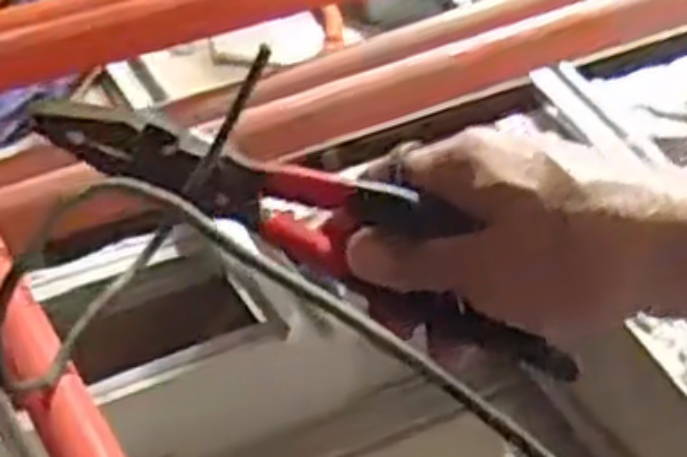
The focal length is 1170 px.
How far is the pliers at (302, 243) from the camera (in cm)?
43.3
